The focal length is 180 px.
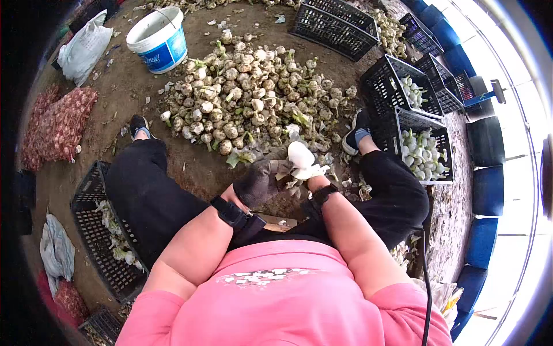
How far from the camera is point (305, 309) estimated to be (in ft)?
0.46

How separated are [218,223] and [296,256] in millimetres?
141

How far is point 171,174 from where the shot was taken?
57.5 cm

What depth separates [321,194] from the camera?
0.40m

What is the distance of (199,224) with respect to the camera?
0.897ft

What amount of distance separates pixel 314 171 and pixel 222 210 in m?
0.18

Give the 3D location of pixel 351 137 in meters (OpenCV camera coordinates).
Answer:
(0.282, -0.172, 0.696)

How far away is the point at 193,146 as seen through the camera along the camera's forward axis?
59.6 cm

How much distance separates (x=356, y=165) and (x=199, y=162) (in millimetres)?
639

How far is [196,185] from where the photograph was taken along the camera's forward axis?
605mm

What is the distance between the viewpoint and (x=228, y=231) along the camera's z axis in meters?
0.29

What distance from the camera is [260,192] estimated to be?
309 mm

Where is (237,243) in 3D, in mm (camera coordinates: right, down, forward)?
(-90, 123, 317)

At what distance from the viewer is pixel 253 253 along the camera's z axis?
0.27m

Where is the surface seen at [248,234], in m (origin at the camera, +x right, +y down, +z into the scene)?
(-0.070, 0.106, 0.321)
